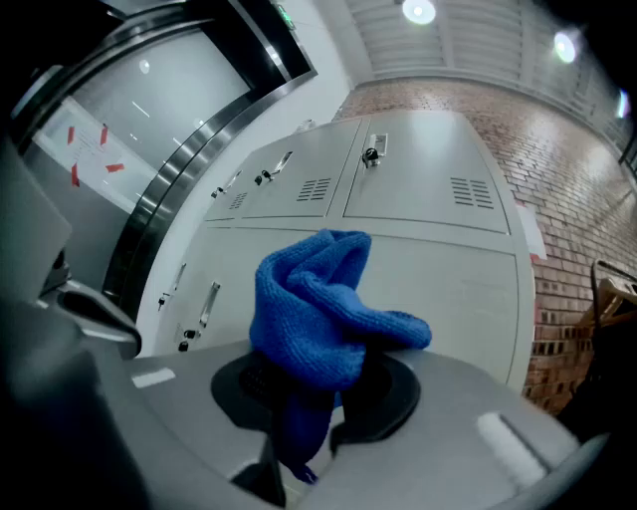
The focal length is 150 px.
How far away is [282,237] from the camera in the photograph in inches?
11.03

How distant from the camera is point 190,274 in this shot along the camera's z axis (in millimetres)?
395

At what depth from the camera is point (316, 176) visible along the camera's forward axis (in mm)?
323

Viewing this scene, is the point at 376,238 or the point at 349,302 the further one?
the point at 376,238

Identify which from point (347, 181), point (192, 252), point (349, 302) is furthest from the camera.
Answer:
point (192, 252)

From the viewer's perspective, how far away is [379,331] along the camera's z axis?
66 mm

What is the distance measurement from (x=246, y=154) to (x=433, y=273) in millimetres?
924

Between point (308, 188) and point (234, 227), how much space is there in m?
0.23

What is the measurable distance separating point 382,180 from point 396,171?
0.114 ft

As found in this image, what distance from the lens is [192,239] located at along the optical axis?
0.51 metres

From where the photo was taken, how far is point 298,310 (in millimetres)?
62

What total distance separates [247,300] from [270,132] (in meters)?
0.99

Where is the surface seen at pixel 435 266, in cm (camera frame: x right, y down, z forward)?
(14.0, 1.4, 15.6)

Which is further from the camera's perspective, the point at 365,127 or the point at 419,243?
the point at 365,127

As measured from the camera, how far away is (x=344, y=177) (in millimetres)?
284

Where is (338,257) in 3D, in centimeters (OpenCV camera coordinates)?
(1.2, 0.2, 9.4)

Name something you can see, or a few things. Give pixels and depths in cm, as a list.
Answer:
- bunched blue cloth (319, 325): 6.3 cm

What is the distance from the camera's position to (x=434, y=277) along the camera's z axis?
0.15 m
